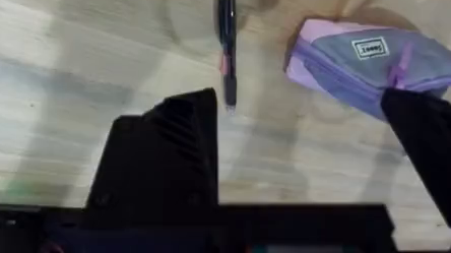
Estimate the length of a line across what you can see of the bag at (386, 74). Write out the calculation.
Actual span ≈ 10.0 cm
Edge pixels: (369, 114), (406, 30)
Apparent span = √((406 − 369)² + (114 − 30)²) = 92 px
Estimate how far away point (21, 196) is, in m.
0.36
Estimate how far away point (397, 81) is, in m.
0.34
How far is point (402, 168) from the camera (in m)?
0.62
